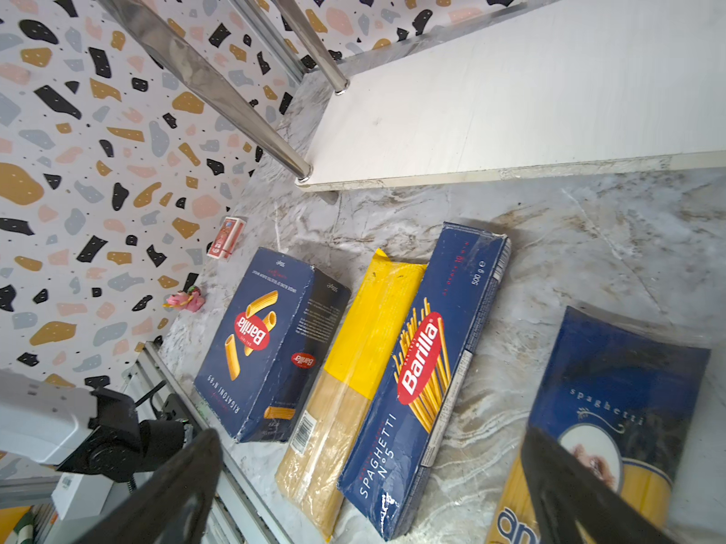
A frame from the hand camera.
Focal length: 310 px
farther target (the point at (333, 400), the point at (209, 118)):
The point at (209, 118).
the point at (237, 297) camera depth:
43.3 cm.
real distance the point at (383, 76) to the point at (333, 400):
41.8 cm.
